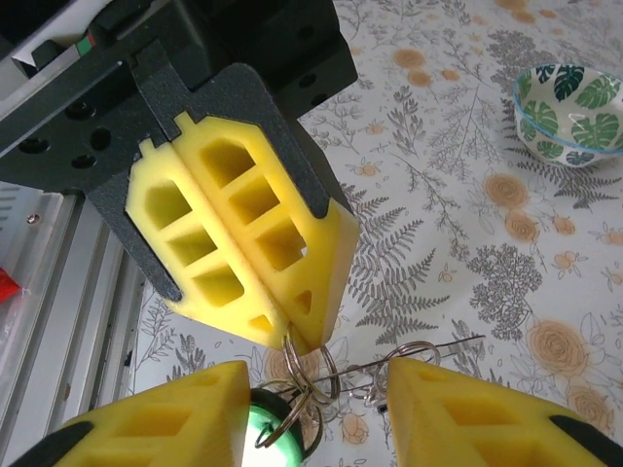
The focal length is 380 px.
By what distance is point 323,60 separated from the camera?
4.90 inches

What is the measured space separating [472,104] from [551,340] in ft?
0.869

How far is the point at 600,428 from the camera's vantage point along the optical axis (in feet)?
0.817

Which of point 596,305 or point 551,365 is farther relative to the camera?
point 596,305

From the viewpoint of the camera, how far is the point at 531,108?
38.9cm

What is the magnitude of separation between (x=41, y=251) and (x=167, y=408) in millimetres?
310

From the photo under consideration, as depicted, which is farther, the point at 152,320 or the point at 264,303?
the point at 152,320

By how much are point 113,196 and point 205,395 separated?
5.6cm

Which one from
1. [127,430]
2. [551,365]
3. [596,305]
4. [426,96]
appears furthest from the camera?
[426,96]

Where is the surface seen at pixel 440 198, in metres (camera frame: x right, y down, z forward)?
(0.116, -0.032, 0.349)

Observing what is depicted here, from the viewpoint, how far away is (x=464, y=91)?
43.4cm

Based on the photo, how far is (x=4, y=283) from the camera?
0.280m

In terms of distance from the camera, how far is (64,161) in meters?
0.105

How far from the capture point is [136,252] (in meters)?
0.098

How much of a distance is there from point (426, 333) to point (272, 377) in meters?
0.117

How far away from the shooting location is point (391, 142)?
0.387 m

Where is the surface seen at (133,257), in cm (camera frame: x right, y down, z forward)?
(-4.7, 0.6, 9.8)

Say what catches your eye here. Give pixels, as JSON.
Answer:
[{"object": "green-headed key", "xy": [275, 421]}, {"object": "keyring", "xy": [310, 365]}]
